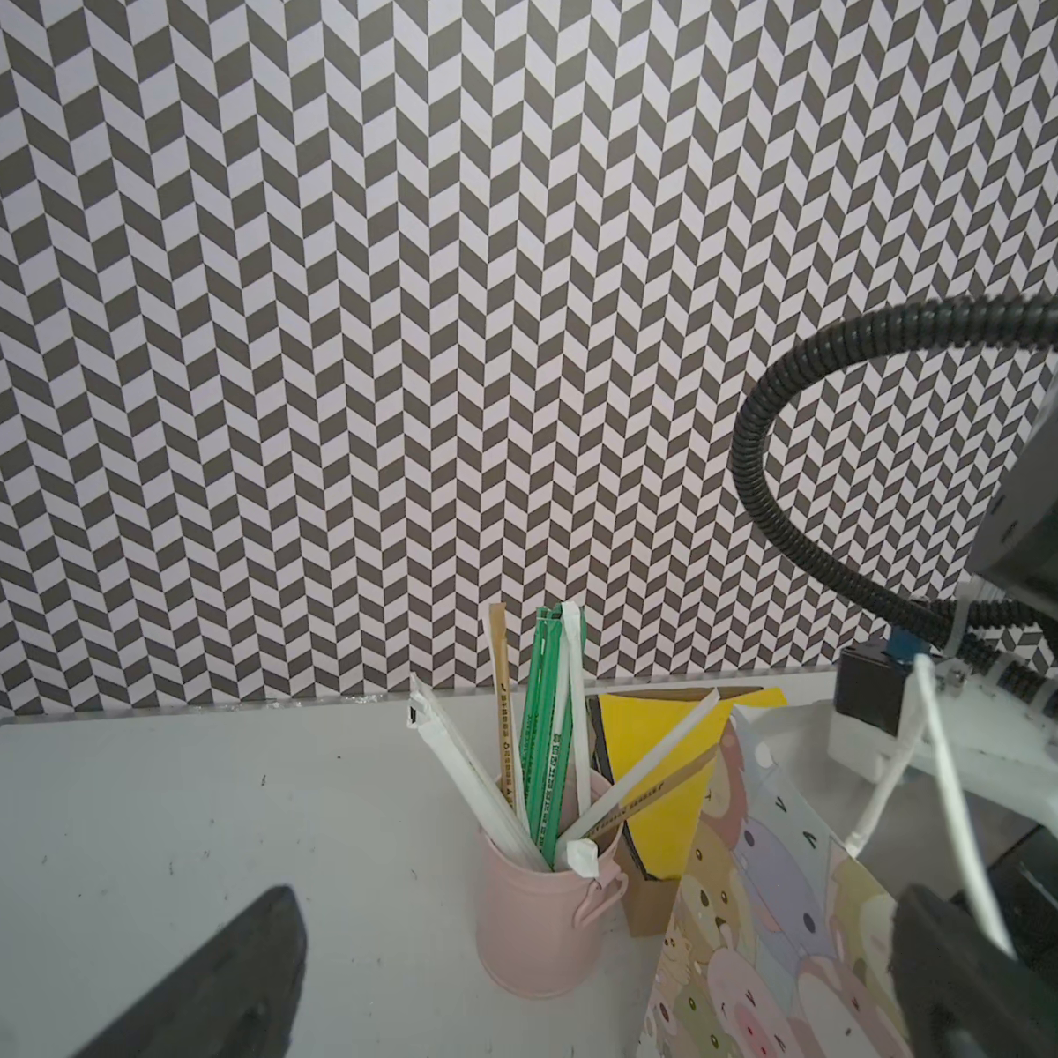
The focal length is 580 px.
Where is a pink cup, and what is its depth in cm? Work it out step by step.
Pixel: (541, 912)
Edges: (477, 914), (601, 918)
Apparent span = sqrt((601 - 477)^2 + (918 - 914)^2) = 124 px
Actual span: about 8.6 cm
Depth = focal length * actual span / apparent span = 580 * 8.6 / 124 = 40.2 cm
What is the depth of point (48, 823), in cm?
46.8
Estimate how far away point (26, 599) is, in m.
0.541
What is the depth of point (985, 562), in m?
0.166
